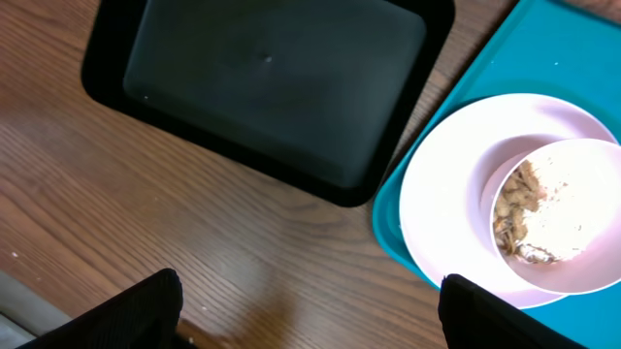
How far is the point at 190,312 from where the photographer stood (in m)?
0.326

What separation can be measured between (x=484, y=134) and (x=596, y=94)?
0.099 metres

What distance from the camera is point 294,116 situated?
290 millimetres

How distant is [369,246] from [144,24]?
0.296 m

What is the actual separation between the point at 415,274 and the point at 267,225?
0.151 metres

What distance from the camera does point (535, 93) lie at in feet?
0.886

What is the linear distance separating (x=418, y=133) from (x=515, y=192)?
91mm

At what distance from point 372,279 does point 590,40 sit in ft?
0.917

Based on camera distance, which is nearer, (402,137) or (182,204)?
(402,137)

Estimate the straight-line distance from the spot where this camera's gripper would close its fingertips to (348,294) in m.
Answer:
0.233

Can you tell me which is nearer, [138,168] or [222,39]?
[222,39]

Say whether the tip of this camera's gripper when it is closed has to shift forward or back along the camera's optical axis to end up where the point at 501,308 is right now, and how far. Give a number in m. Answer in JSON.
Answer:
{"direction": "back", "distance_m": 0.025}

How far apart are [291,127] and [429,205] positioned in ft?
0.471

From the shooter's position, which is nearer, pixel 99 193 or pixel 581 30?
pixel 581 30

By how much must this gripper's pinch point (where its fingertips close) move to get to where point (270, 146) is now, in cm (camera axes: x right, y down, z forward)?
(-3.7, -6.1, 20.0)

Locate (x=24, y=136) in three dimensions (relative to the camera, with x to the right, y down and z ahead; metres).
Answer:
(-0.292, -0.040, 0.318)

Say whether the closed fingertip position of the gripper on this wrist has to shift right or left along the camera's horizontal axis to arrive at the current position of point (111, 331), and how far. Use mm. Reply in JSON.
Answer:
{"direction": "left", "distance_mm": 40}

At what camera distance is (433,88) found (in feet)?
0.916

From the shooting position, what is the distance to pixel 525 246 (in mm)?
264

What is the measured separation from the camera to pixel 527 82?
0.269m

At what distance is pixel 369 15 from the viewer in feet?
0.895

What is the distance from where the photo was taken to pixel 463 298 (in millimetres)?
82

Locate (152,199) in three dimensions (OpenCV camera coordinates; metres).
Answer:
(-0.159, 0.024, 0.315)

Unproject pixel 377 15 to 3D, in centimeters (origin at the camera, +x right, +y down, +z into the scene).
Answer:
(5.8, -14.0, 27.2)

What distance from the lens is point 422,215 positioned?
28.4 centimetres
